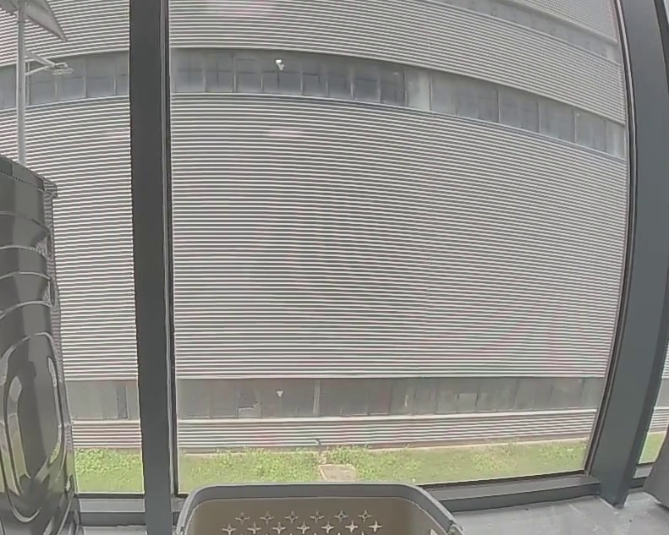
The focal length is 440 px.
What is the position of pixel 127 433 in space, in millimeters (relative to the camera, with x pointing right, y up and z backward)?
(-510, -405, -958)

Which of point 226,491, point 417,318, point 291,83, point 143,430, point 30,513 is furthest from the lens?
point 417,318

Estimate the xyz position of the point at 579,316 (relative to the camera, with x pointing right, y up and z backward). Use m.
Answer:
(0.781, -0.114, -1.390)

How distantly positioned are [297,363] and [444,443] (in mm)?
526

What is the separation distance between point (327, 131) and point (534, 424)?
1.065m

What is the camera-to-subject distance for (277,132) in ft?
3.504

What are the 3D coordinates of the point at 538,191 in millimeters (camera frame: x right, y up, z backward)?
(586, 234, -1311)

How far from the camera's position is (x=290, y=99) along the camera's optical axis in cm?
107.2

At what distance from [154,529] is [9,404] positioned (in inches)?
24.85

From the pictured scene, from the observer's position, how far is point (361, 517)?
633 mm

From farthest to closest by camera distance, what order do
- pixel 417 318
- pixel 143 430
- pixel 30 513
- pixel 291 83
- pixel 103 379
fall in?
pixel 417 318
pixel 291 83
pixel 103 379
pixel 143 430
pixel 30 513

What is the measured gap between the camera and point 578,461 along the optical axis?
145.1 centimetres

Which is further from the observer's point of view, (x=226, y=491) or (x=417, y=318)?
(x=417, y=318)

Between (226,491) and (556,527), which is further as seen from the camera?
(556,527)

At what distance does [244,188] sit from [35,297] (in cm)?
58.5

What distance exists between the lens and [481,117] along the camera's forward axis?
4.074ft

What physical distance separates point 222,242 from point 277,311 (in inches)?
8.43

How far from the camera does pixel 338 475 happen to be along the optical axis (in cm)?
115.4

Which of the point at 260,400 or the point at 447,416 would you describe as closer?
the point at 260,400

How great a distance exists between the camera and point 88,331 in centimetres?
92.9

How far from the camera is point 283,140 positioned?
1.073m

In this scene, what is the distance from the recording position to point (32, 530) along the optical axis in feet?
1.385

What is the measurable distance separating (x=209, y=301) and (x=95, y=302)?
0.900 ft
